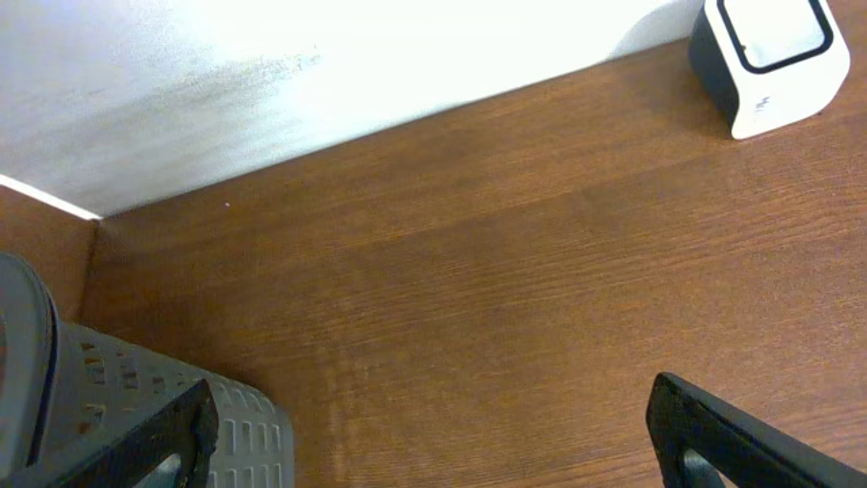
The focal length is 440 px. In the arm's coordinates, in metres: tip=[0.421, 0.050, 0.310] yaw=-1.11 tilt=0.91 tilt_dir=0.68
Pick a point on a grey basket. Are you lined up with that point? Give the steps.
Grey basket: at (113, 374)
Spot straight below the gripper: (530, 434)
Offset right in the picture: about -0.204 m
Offset up in the picture: about 0.022 m
Picture right, in the arm's axes = (cos(yaw), sin(yaw)) = (cos(-1.11), sin(-1.11)) = (0.445, -0.896)
Picture up, in the arm's axes = (-sin(yaw), cos(yaw)) = (0.896, 0.445)
Move = offset right * picture right + offset up * picture up = -0.204 * (0.445, -0.896) + 0.022 * (0.896, 0.445) = (-0.071, 0.193) m
New position = tip + move = (0.421, 0.050) + (-0.071, 0.193) = (0.350, 0.243) m
Length of the move = sqrt((-0.071)^2 + 0.193^2) = 0.206 m
Lined up (within 0.02 m)? 0.206 >= 0.02, so no
